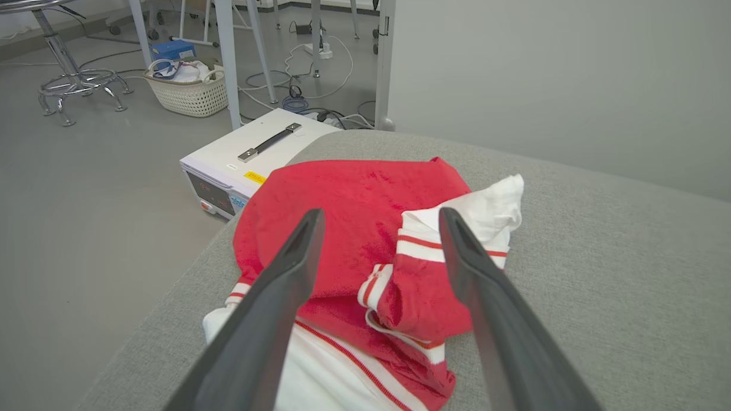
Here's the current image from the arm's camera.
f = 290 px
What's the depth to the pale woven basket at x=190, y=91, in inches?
Roughly 41.4 in.
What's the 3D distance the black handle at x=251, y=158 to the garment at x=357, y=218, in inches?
~21.6 in
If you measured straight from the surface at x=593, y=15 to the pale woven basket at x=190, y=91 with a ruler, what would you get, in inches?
Just about 47.2 in.
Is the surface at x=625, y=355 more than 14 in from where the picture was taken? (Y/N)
N
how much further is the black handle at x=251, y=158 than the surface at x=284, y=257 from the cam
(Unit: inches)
My estimate is 23.3 in.
